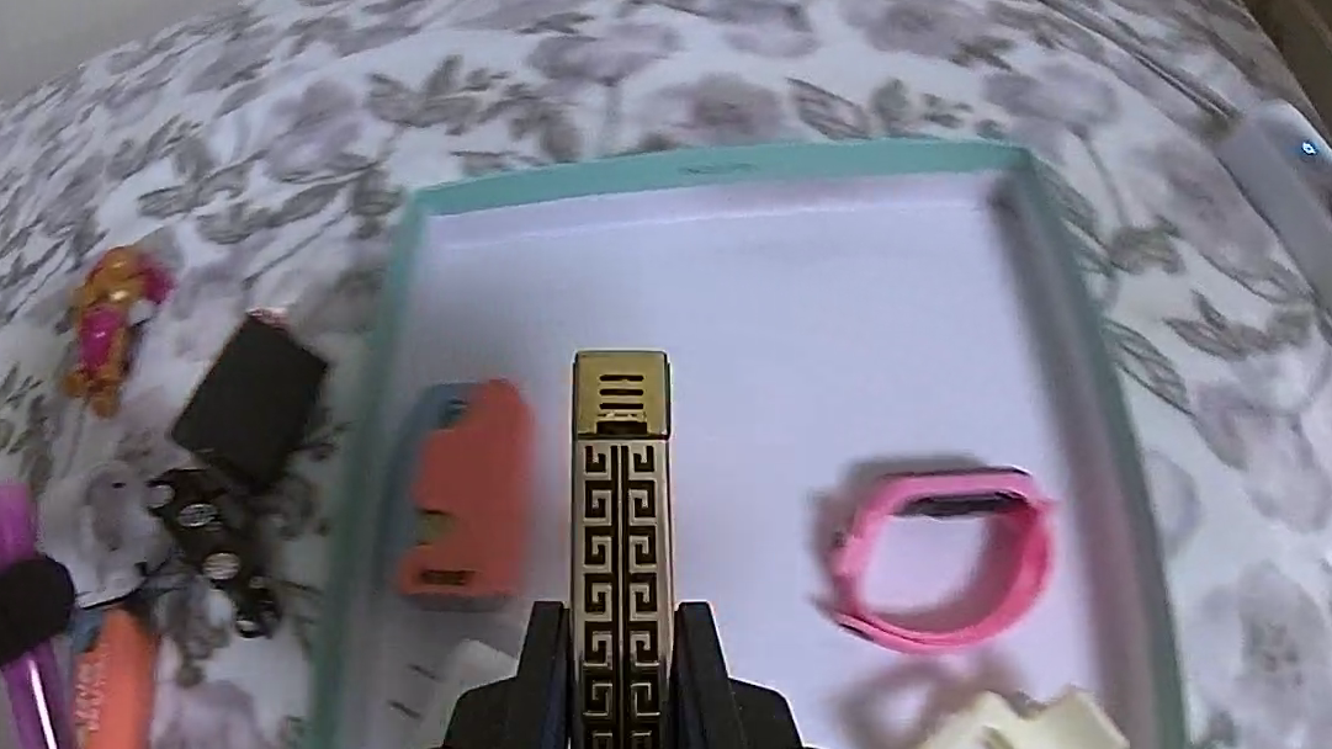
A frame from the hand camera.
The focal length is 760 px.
> Which is horizontally closer to the image's left edge, the gold-and-black patterned lighter at <624, 605> or the black toy car at <223, 550>?
the black toy car
> Taking image rows numbered from the top, is the row of the black toy car at <223, 550> minus the row of the cream clip at <1018, 747> negative or positive?
negative
> In top-left-origin pixel coordinates, is the y of the pup figurine at <112, 328> minus the y of the black toy car at <223, 550> positive or negative?
negative
> Where would the black toy car at <223, 550> land, bottom or top, once the image is given a quarter-turn counterclockwise?
bottom
> To approach the cream clip at <1018, 747>, should a gripper at the image's centre head left or right in the picture?
right
> Right or left: which direction should I push the cream clip at <1018, 747> to close its gap with the photo's centre line?
left
